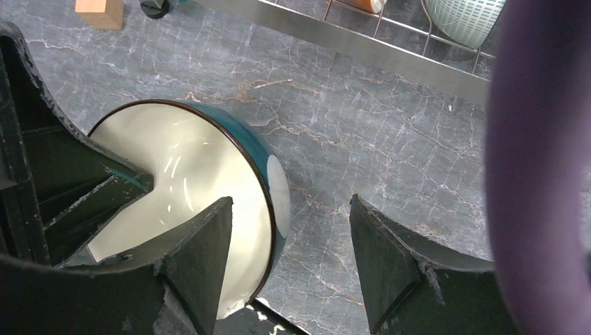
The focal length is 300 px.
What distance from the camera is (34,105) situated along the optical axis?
0.355 ft

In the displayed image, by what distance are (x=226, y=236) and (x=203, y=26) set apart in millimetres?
216

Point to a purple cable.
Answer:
[536, 174]

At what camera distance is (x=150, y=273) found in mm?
64

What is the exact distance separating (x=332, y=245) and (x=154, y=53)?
22.9 cm

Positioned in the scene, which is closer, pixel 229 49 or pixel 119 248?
pixel 119 248

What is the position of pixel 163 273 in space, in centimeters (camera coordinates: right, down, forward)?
(-3.1, 2.4, 7.0)

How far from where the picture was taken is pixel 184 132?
6.44 inches

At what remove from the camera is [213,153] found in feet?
0.573

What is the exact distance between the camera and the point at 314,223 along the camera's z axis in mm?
249

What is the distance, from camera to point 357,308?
0.241 meters

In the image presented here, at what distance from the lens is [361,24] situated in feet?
0.888

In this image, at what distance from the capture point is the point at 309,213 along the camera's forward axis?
0.822 feet

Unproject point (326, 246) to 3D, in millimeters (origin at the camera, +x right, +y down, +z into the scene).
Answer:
(27, 64, 247)

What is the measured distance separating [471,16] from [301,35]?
104 mm

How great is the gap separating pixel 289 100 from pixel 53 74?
0.695 ft

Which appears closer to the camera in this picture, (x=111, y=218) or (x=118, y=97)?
(x=111, y=218)
